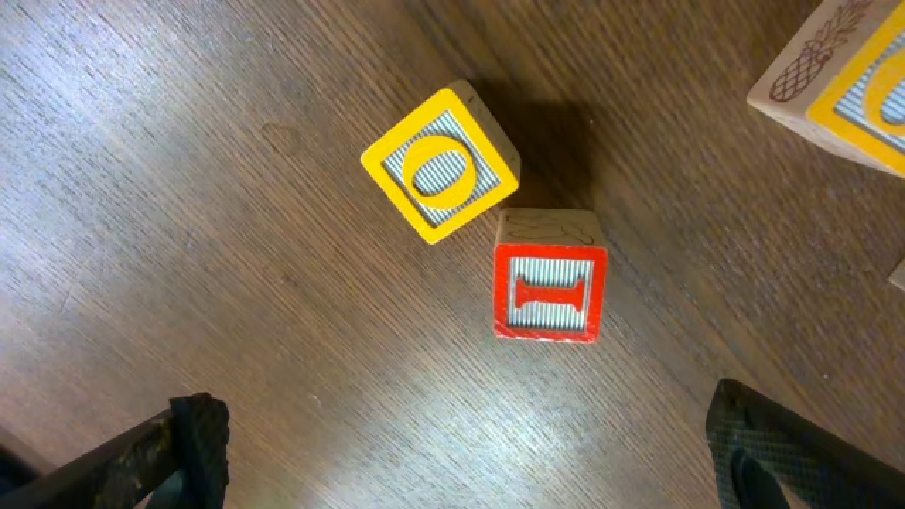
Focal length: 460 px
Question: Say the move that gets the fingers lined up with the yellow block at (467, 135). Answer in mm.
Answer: 4 mm right, 49 mm up

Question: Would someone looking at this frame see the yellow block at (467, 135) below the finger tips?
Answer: no

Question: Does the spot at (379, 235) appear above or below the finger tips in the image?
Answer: above

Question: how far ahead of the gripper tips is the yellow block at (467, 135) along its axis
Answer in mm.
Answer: approximately 43 mm

